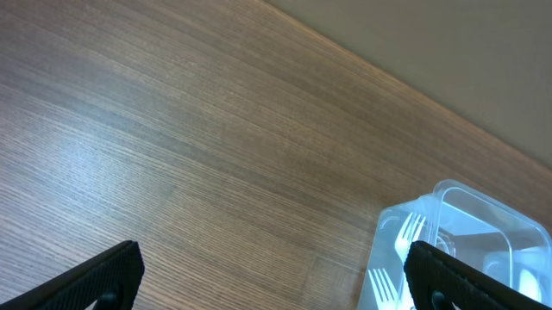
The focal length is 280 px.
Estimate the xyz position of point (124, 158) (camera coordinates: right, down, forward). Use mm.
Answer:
(-152, 3, 278)

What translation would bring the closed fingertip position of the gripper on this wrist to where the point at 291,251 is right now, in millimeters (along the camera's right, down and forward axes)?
(16, 67, 199)

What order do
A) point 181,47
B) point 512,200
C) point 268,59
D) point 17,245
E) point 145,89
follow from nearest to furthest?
point 17,245, point 145,89, point 181,47, point 268,59, point 512,200

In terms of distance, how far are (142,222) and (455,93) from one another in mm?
438

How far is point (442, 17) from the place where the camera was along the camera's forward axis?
1.045 feet

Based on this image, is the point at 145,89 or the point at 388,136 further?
the point at 388,136

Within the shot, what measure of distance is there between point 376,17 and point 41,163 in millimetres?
400

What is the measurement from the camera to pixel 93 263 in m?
0.074

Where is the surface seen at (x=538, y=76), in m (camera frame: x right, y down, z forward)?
(0.316, -0.096, 0.334)

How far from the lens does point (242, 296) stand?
268 millimetres

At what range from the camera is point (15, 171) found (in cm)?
25.0

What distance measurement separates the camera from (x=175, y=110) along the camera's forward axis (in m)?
0.309

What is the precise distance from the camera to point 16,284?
22.5 centimetres

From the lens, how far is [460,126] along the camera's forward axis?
0.423 meters

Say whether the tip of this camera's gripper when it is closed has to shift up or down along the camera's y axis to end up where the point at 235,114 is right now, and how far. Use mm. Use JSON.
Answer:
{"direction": "up", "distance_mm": 82}

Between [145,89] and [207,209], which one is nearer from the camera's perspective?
[207,209]

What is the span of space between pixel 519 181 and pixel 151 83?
53.6cm

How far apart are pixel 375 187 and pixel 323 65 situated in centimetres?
18.0

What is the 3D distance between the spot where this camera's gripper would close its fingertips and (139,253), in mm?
46

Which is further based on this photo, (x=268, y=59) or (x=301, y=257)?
(x=268, y=59)

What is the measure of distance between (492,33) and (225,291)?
1.309ft

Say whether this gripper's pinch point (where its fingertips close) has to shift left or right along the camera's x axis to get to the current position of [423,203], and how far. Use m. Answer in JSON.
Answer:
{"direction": "right", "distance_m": 0.137}

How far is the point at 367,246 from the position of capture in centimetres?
32.0

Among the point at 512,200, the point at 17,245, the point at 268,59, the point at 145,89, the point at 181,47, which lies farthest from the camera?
the point at 512,200

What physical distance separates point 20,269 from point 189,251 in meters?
0.134

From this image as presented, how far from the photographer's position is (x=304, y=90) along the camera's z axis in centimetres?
36.5

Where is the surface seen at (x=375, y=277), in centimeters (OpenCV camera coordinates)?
(11.1, 13.6, 31.0)
